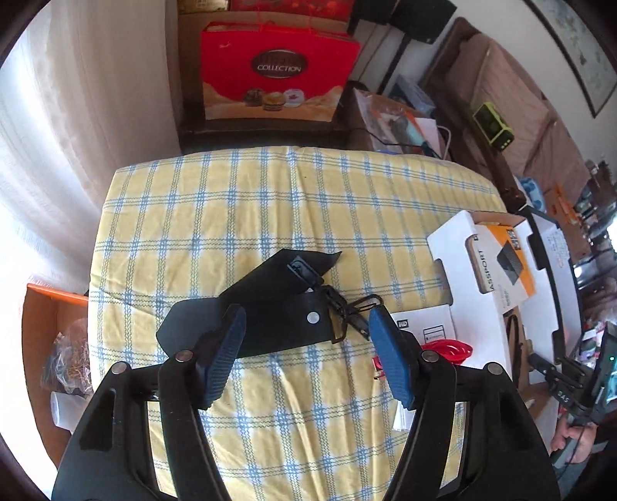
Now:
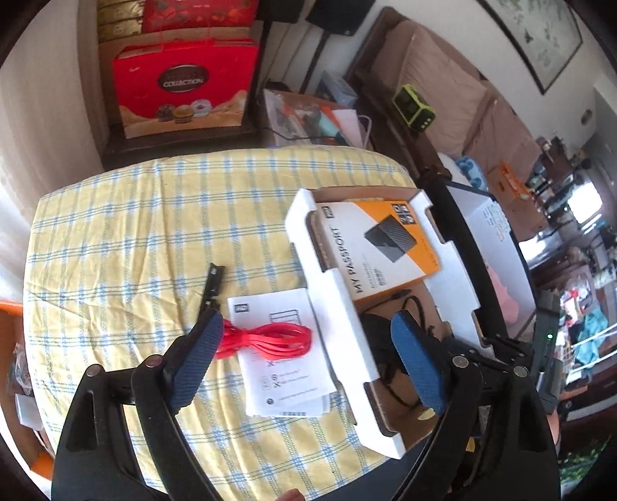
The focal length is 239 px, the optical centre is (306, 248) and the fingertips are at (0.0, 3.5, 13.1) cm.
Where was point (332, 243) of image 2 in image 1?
[480, 265]
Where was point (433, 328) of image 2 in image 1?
[522, 345]
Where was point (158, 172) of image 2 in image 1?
[294, 162]
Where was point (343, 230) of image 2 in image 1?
[485, 253]
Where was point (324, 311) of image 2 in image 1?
[470, 328]
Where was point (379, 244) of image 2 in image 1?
[505, 267]
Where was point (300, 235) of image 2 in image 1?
[454, 254]
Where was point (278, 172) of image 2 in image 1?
[412, 183]
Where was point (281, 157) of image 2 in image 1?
[413, 167]
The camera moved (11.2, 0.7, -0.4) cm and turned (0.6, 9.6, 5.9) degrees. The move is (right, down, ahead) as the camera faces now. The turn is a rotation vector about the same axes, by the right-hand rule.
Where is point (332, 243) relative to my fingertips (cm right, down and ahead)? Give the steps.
Match in image 1: (480, 265)
Lens distortion: too large to triangulate
Depth ≈ 21.3 cm
Right of the camera = (x − centre x) × depth ÷ focal length = (332 − 306) × 21.3 ÷ 239 = 2.3 cm
Down from the camera = (y − centre y) × depth ÷ focal length = (243 − 248) × 21.3 ÷ 239 = -0.4 cm
Offset = (right, down, depth) − fingertips = (2.3, -0.4, 21.3) − (0.0, 3.5, 13.1) = (2.3, -3.9, 8.2) cm
If I closed now, would that point be between the fingertips? no
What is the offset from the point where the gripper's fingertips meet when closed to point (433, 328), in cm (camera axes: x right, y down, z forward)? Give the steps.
Match in image 1: (522, 345)
Lens distortion: too large to triangulate
Depth ≈ 25.5 cm
Right of the camera ≈ 15.8 cm
Down from the camera ≈ 9.9 cm
Offset = (right, down, depth) − fingertips = (15.8, 9.9, 25.5) − (0.0, 3.5, 13.1) = (15.8, 6.4, 12.4) cm
If I closed now, would that point be between the fingertips? no
